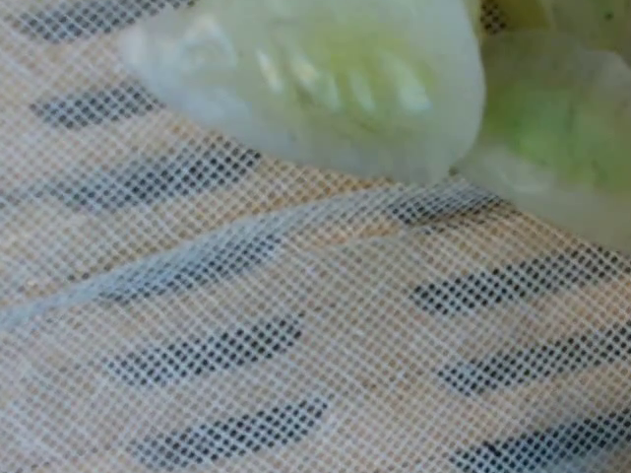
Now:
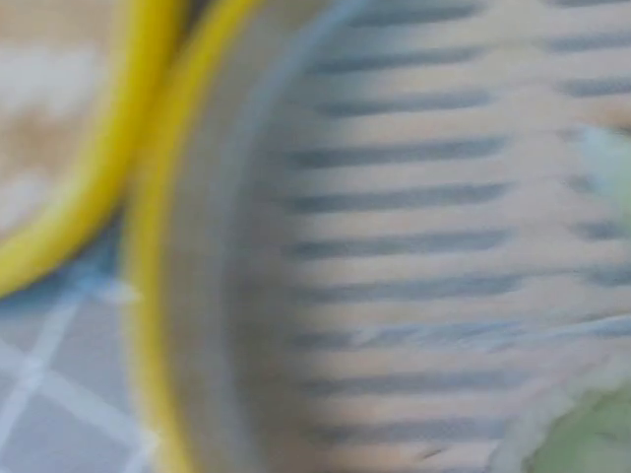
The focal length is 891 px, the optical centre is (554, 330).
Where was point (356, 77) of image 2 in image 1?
out of view
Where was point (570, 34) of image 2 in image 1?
out of view
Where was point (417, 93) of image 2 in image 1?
out of view
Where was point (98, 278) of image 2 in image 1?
out of view
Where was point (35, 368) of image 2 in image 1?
out of view
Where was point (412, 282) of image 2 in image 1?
out of view
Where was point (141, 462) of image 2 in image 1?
out of view
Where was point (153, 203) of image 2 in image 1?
out of view
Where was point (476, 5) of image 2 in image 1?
out of view
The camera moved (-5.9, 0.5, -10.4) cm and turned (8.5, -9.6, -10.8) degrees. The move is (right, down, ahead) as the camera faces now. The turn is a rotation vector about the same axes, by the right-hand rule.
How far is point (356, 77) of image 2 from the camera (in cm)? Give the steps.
Same point in image 1: out of view, so can't triangulate
Estimated depth ≈ 26.4 cm
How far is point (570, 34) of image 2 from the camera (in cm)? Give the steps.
Same point in image 1: out of view, so can't triangulate
Estimated depth ≈ 25.3 cm
